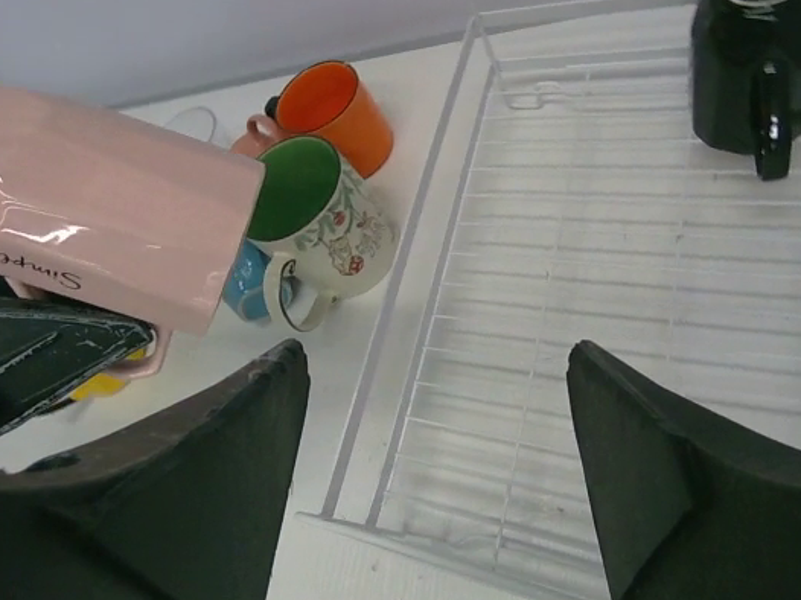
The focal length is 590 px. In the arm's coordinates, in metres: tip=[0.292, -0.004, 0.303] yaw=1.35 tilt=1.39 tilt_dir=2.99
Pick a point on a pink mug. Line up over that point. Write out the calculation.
Pink mug: pixel (95, 206)
Where the gripper would land: (598, 501)
Gap right in the picture: about -0.134 m
Gap up in the picture: about 0.072 m
Picture right, in the arm's axes = (cos(yaw), sin(yaw)) = (cos(1.35), sin(1.35)) = (0.219, 0.976)
Picture up, in the arm's axes = (-sin(yaw), cos(yaw)) = (-0.976, 0.219)
Move = gap right * picture right + gap up * picture up = -0.134 * (0.219, 0.976) + 0.072 * (-0.976, 0.219) = (-0.100, -0.115) m
Target = tip + move = (0.292, -0.004) + (-0.100, -0.115) = (0.192, -0.119) m
Distance to move = sqrt((-0.100)^2 + (-0.115)^2) = 0.152 m
Already lined up (within 0.02 m)? 0.152 >= 0.02, so no
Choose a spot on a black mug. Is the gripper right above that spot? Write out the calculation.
Black mug: pixel (765, 15)
Where the gripper would land: (598, 501)
Gap right in the picture: about 0.138 m
Gap up in the picture: about 0.224 m
Picture right, in the arm's axes = (cos(yaw), sin(yaw)) = (cos(1.35), sin(1.35)) = (0.219, 0.976)
Picture up, in the arm's axes = (-sin(yaw), cos(yaw)) = (-0.976, 0.219)
Move = gap right * picture right + gap up * picture up = 0.138 * (0.219, 0.976) + 0.224 * (-0.976, 0.219) = (-0.188, 0.184) m
Target = tip + move = (0.292, -0.004) + (-0.188, 0.184) = (0.104, 0.180) m
Distance to move = sqrt((-0.188)^2 + 0.184^2) = 0.263 m
Lined up (within 0.02 m)? 0.263 >= 0.02, so no
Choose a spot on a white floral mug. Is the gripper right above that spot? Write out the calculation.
White floral mug: pixel (322, 229)
Where the gripper would land: (598, 501)
Gap right in the picture: about -0.171 m
Gap up in the picture: about 0.193 m
Picture right, in the arm's axes = (cos(yaw), sin(yaw)) = (cos(1.35), sin(1.35)) = (0.219, 0.976)
Picture up, in the arm's axes = (-sin(yaw), cos(yaw)) = (-0.976, 0.219)
Move = gap right * picture right + gap up * picture up = -0.171 * (0.219, 0.976) + 0.193 * (-0.976, 0.219) = (-0.226, -0.125) m
Target = tip + move = (0.292, -0.004) + (-0.226, -0.125) = (0.066, -0.129) m
Distance to move = sqrt((-0.226)^2 + (-0.125)^2) = 0.258 m
Lined up (within 0.02 m)? 0.258 >= 0.02, so no
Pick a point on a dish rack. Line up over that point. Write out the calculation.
Dish rack: pixel (602, 226)
Where the gripper would land: (598, 501)
Gap right in the picture: about 0.027 m
Gap up in the picture: about 0.207 m
Picture right, in the arm's axes = (cos(yaw), sin(yaw)) = (cos(1.35), sin(1.35)) = (0.219, 0.976)
Picture up, in the arm's axes = (-sin(yaw), cos(yaw)) = (-0.976, 0.219)
Move = gap right * picture right + gap up * picture up = 0.027 * (0.219, 0.976) + 0.207 * (-0.976, 0.219) = (-0.196, 0.072) m
Target = tip + move = (0.292, -0.004) + (-0.196, 0.072) = (0.096, 0.068) m
Distance to move = sqrt((-0.196)^2 + 0.072^2) = 0.209 m
Already lined up (within 0.02 m)? 0.209 >= 0.02, so no
